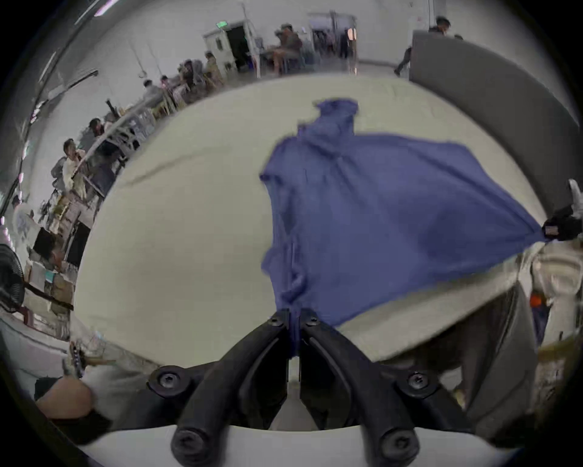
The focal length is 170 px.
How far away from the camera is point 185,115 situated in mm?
780

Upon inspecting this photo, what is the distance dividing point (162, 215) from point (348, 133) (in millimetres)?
511

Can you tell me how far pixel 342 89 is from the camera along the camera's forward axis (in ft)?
1.993

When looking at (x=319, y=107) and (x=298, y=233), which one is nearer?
(x=298, y=233)

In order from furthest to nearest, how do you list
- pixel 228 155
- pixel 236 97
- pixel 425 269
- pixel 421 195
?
1. pixel 236 97
2. pixel 228 155
3. pixel 421 195
4. pixel 425 269

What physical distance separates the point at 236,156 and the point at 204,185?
0.111 meters

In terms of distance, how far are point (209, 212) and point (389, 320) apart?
0.362 meters

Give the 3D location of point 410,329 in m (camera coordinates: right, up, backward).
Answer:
(0.167, -0.135, -0.183)

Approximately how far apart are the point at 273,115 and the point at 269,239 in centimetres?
48.0

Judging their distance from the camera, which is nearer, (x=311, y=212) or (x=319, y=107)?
(x=311, y=212)

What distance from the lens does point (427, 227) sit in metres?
0.232

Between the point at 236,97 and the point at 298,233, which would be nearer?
the point at 298,233

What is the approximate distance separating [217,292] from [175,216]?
0.218m

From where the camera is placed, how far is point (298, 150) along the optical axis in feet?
1.185

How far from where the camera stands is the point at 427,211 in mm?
244

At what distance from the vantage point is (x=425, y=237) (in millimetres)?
225

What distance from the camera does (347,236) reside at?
245mm

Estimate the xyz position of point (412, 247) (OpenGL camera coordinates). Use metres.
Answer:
(0.186, -0.020, -0.224)

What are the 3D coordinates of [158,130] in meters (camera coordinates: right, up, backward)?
(-0.881, 0.687, -0.782)

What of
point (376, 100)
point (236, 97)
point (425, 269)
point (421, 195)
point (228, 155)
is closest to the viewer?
point (425, 269)

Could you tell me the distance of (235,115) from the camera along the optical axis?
0.567 metres

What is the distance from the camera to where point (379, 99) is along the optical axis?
1.724 feet

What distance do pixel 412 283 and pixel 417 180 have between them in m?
0.205
